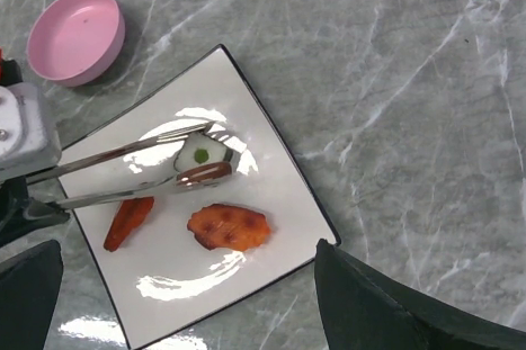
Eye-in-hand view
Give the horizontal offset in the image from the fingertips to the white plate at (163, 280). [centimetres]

Left 3.0cm.

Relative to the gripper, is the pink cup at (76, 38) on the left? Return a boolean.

True

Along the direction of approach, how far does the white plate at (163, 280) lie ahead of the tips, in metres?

0.123m.

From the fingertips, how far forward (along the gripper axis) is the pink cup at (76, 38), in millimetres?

362mm.

